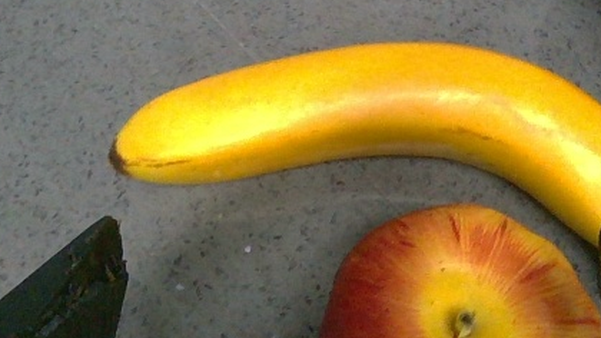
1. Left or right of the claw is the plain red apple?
right
